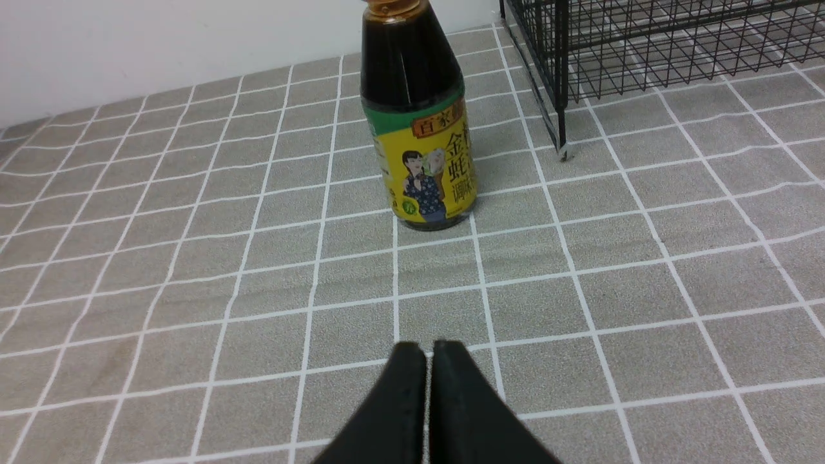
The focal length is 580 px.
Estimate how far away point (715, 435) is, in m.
0.233
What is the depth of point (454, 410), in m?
0.087
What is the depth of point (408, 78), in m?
0.285
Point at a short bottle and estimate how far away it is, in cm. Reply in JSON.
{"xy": [418, 128], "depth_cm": 30.0}
